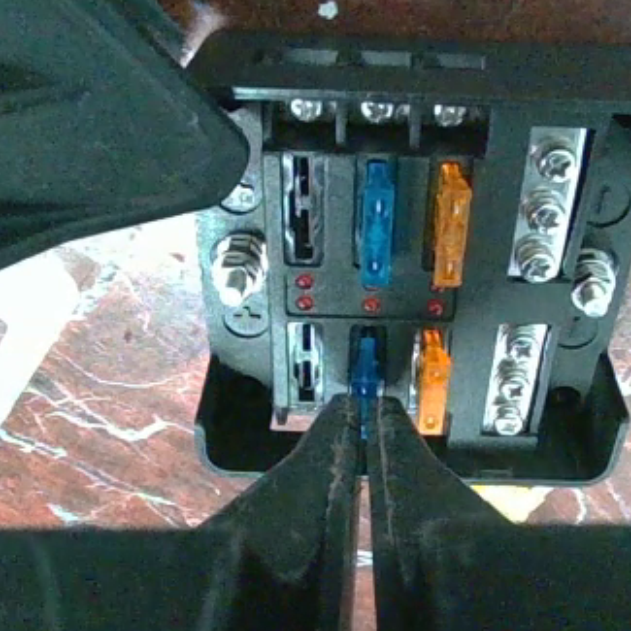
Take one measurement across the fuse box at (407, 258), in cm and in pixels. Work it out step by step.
Physical size ≈ 8.5 cm
Opposite edges: (200, 251), (629, 266)
Size in pixels = sqrt((629 - 200)^2 + (266 - 251)^2) = 429 px
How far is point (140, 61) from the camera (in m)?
0.092
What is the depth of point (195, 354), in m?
0.183
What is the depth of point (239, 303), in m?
0.143
